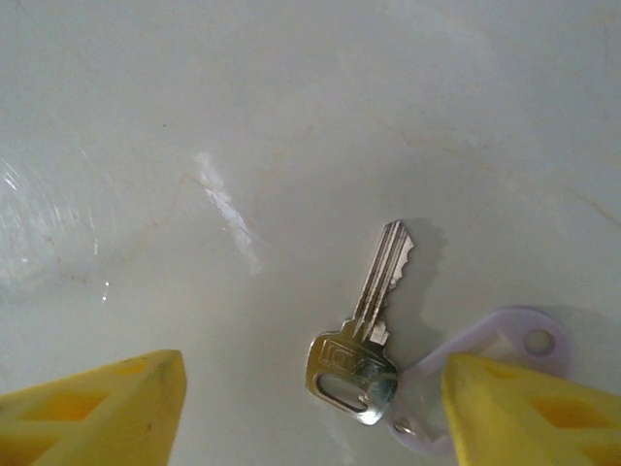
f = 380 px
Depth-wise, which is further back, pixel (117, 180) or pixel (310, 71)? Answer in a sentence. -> Of pixel (117, 180) and pixel (310, 71), the more remote from the camera is pixel (117, 180).
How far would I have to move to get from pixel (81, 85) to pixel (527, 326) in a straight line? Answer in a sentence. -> The segment joining pixel (81, 85) and pixel (527, 326) has a length of 145 mm.
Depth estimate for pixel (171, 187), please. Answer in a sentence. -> Measured from the camera, pixel (171, 187) is 114 mm away.
